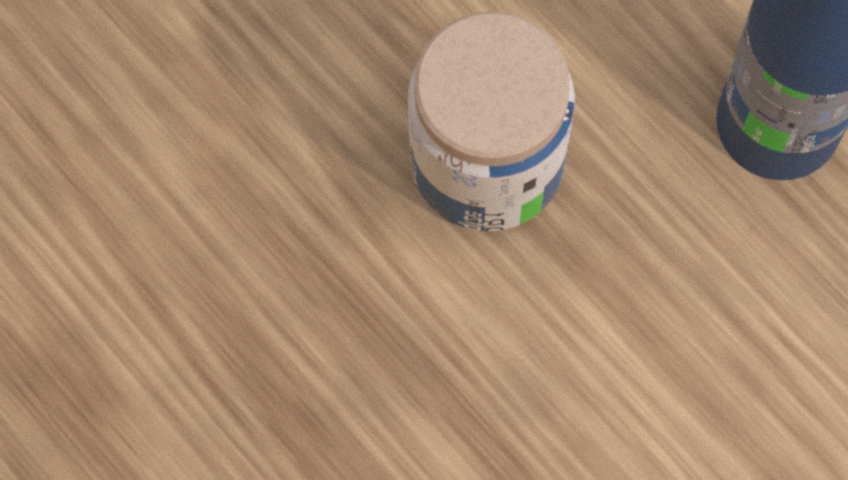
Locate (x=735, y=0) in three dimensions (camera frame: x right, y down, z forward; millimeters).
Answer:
(150, -115, 1090)

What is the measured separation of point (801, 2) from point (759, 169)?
161mm

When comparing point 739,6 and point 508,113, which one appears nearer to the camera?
point 508,113

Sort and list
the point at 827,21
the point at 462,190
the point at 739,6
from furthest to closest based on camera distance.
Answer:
the point at 739,6
the point at 462,190
the point at 827,21

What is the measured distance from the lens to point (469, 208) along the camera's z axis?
1.022 meters

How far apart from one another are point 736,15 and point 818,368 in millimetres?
177

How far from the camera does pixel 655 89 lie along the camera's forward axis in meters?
1.077

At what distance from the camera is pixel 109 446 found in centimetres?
103.0

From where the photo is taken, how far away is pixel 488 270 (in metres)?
1.052

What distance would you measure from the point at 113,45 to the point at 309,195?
12.2 centimetres

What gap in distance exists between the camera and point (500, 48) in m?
0.971

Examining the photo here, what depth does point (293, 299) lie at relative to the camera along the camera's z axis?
1049 millimetres

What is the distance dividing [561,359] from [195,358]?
0.168m

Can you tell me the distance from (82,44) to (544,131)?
10.00 inches

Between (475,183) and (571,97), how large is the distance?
0.184 ft

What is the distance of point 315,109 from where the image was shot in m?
1.076

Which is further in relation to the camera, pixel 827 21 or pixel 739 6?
pixel 739 6

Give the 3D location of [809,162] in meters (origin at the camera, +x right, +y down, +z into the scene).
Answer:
(0.178, -0.036, 1.043)

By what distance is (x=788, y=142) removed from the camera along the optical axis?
1012mm

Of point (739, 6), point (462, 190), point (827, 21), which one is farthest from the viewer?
point (739, 6)

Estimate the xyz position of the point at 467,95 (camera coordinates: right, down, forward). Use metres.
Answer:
(0.019, -0.062, 0.965)

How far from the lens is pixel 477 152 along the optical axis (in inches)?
37.72
